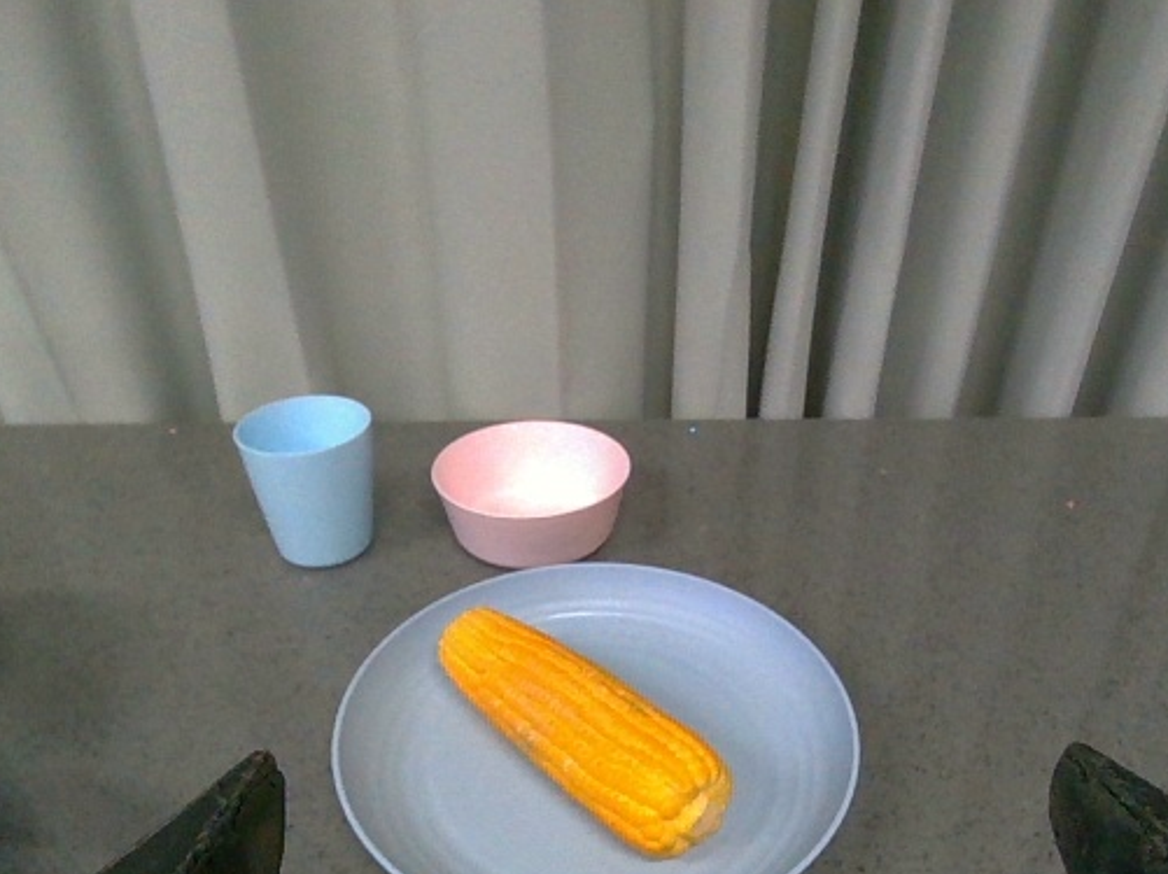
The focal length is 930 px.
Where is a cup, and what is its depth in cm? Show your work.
Position in the image: (320, 532)
Edges: (303, 397), (303, 565)
Span in pixels = 565 - 397 = 168 px
Actual span ~ 10.1 cm
Distance = focal length * actual span / span in pixels = 930 * 10.1 / 168 = 55.9 cm
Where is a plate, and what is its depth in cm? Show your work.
Position in the image: (451, 809)
Edges: (332, 756), (859, 756)
Span in pixels = 859 - 332 = 527 px
Actual span ~ 21.4 cm
Distance = focal length * actual span / span in pixels = 930 * 21.4 / 527 = 37.8 cm
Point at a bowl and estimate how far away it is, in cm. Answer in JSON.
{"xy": [532, 490], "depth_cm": 60.6}
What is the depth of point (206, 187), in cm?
60.2
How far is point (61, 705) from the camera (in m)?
0.448
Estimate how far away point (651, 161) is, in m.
0.632
